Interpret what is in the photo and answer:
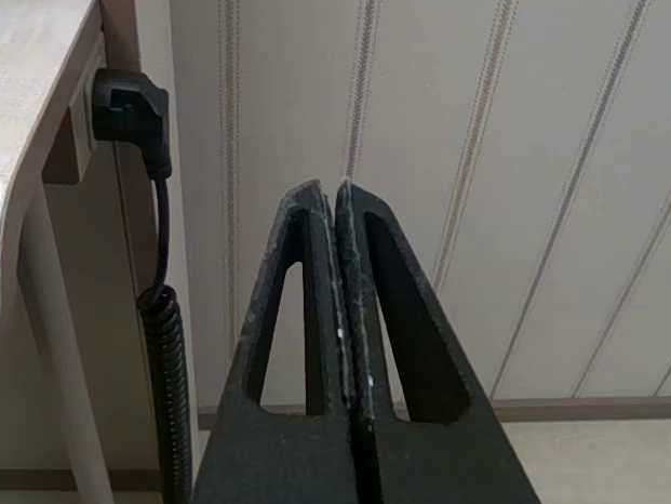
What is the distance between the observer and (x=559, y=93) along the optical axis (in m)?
0.714

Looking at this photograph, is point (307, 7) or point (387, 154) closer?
point (307, 7)

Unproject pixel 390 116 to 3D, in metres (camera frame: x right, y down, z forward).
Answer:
(0.054, -0.140, 0.713)

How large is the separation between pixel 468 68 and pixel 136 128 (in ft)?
1.390

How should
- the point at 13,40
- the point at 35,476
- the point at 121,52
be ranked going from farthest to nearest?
the point at 35,476
the point at 121,52
the point at 13,40

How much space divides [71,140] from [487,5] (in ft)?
1.509

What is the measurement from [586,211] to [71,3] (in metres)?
0.649

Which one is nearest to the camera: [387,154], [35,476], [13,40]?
[13,40]

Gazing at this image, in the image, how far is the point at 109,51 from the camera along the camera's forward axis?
36.2 cm

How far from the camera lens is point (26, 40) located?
0.303m

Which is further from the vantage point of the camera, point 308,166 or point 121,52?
point 308,166

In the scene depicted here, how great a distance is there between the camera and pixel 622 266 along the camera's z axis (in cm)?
89.4

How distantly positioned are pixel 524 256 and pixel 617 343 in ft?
0.773

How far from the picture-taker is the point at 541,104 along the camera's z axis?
2.364ft

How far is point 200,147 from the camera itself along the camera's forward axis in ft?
2.326

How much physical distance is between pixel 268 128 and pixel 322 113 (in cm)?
5.7

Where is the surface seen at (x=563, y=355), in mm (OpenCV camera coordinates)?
(312, 140, 1007)

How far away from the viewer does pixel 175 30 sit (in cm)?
61.5

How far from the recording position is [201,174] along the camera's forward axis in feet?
2.399

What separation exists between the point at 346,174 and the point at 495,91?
0.174m

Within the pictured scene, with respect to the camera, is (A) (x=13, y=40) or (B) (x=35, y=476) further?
(B) (x=35, y=476)

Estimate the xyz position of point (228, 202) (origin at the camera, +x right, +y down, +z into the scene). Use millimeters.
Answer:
(-119, -57, 763)

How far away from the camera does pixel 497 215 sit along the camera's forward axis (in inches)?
32.36
